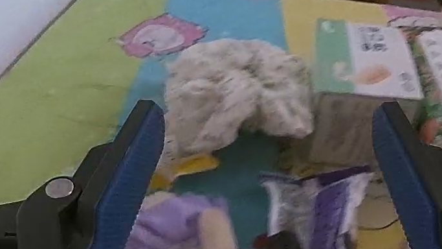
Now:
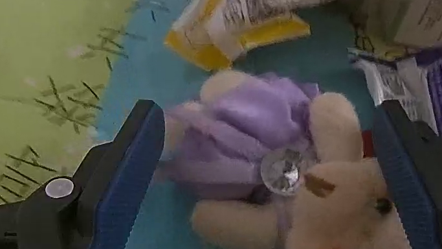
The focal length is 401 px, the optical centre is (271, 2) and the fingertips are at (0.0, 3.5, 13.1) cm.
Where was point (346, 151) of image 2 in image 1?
[220, 247]
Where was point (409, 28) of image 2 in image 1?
[320, 151]
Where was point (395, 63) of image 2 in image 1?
[302, 182]
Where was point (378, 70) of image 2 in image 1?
[280, 189]
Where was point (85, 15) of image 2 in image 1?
[74, 144]
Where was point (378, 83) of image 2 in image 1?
[275, 200]
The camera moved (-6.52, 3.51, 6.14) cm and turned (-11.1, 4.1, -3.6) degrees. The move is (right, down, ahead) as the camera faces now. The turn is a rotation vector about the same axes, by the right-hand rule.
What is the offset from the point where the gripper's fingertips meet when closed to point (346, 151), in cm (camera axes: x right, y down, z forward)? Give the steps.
Same point in image 1: (220, 247)
Lens distortion: too large to triangulate
Depth ≈ 11.4 cm
Right of the camera ≈ 2.3 cm
Down from the camera ≈ 4.5 cm
Offset = (right, down, depth) − fingertips = (2.3, 4.5, 11.4) − (0.0, 3.5, 13.1) = (2.3, 1.0, -1.7) cm
Between the fingers? maybe
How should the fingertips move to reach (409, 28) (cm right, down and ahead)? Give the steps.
Same point in image 1: (320, 151)
Lens distortion: small
Without the rotation = (320, 151) rotated by (11.1, -4.1, 3.6) degrees = (283, 69)
Disparity in x = 283 − 409 = -126 px
Pixels from centre = 283 − 271 = 12 px
Depth = (focal length × move right − pixels from centre × move ahead) ÷ disparity = (401 × (-6.52) − 12 × 6.14) ÷ (-126) = (-2614.52 − 73.68) ÷ (-126) = -2688.2 ÷ (-126) = 21.3 cm
Right of the camera ≈ 7.7 cm
Down from the camera ≈ 1.5 cm
Offset = (right, down, depth) − fingertips = (7.7, 1.5, 21.3) − (0.0, 3.5, 13.1) = (7.7, -2.0, 8.2) cm
Between the fingers? no
